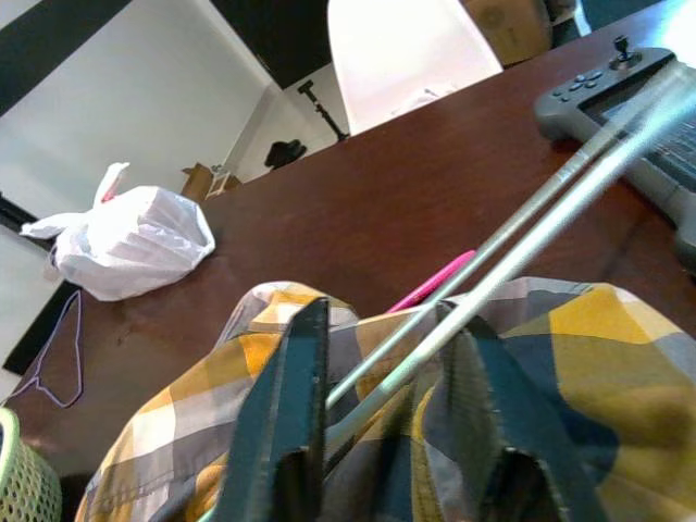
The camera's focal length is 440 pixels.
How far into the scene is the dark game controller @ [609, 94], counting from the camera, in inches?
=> Around 13.2 inches.
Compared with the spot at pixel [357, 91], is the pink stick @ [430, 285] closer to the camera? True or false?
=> true
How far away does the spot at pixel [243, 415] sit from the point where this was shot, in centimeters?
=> 7.5 centimeters.
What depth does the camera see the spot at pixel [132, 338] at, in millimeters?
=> About 606 millimeters from the camera.
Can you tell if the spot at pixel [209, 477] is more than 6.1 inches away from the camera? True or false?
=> true
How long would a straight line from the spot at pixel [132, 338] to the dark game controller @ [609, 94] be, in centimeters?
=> It's about 61.0 centimeters.
